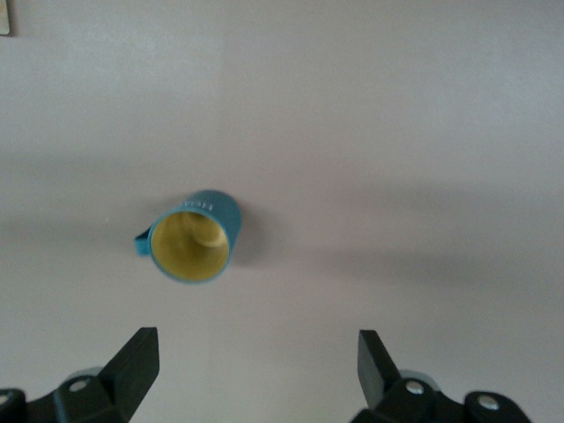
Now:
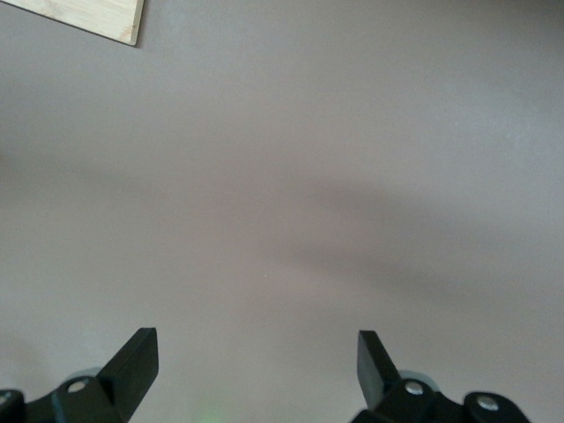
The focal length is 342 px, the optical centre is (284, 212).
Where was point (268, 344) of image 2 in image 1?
[251, 355]
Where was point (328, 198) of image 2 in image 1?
[275, 169]
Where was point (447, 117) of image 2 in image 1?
[396, 36]
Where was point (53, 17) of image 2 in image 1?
out of view
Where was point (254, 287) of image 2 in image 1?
[217, 291]
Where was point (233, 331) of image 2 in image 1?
[207, 347]
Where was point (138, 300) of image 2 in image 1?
[95, 327]
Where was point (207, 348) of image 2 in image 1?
[184, 371]
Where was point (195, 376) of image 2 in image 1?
[179, 405]
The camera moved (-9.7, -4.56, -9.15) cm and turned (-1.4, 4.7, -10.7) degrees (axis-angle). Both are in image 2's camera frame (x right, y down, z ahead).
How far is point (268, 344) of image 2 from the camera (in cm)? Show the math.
In image 1: (251, 355)
Lens distortion: small
Without the rotation = (251, 355) rotated by (1.4, -4.7, 10.7) degrees = (198, 336)
Shift in x = 198 - 268 = -70 px
Pixels from centre = 198 - 284 = -86 px
Depth = (focal length * move right - pixels from centre * move ahead) / shift = (342 * (-9.7) - (-86) * (-9.15)) / (-70) = (-3317.4 - 786.9) / (-70) = -4104.3 / (-70) = 58.6 cm
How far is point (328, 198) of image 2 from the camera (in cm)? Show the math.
In image 1: (275, 169)
Lens distortion: small
Without the rotation = (275, 169) rotated by (1.4, -4.7, 10.7) degrees = (256, 157)
Shift in x = 256 - 328 = -72 px
Pixels from centre = 256 - 284 = -28 px
Depth = (focal length * move right - pixels from centre * move ahead) / shift = (342 * (-9.7) - (-28) * (-9.15)) / (-72) = (-3317.4 - 256.2) / (-72) = -3573.6 / (-72) = 49.6 cm
